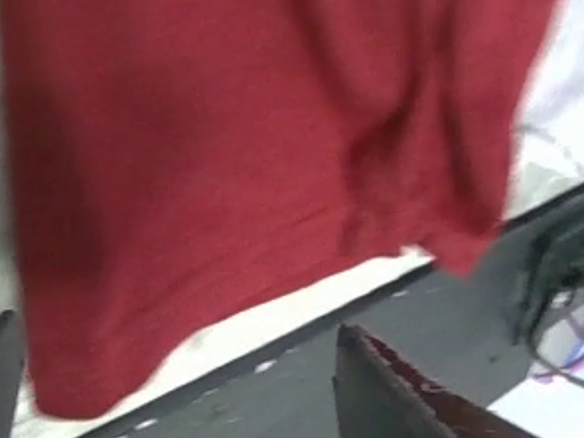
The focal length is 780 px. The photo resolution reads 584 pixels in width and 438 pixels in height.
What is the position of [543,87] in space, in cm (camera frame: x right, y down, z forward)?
(10.8, -5.6, 34.9)

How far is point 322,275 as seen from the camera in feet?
0.87

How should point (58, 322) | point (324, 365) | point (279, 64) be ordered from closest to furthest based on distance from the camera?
point (58, 322) < point (279, 64) < point (324, 365)

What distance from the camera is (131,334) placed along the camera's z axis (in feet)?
0.64

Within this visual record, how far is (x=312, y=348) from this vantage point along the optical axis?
292 millimetres

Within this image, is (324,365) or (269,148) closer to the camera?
(269,148)

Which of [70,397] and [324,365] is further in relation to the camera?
[324,365]

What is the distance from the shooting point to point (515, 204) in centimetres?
37.9

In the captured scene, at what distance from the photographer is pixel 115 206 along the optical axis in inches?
7.12

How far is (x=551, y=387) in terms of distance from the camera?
55.3cm

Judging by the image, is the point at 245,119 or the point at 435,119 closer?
the point at 245,119

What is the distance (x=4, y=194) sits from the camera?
166 mm

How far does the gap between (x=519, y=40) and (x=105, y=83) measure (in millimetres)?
164

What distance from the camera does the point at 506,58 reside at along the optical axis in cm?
27.1

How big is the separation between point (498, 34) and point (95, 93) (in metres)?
0.15

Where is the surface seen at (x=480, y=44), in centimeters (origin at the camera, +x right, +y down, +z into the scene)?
(6.0, -5.6, 26.0)

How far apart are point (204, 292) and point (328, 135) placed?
5.9 centimetres

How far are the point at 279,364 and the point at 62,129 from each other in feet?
0.47

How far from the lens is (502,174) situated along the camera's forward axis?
0.889 ft

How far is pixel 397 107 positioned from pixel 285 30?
0.05 metres

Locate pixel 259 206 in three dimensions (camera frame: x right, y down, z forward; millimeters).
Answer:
(-10, -4, 222)

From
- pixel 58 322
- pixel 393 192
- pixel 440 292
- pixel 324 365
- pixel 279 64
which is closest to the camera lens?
pixel 58 322

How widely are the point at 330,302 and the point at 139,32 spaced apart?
0.489ft
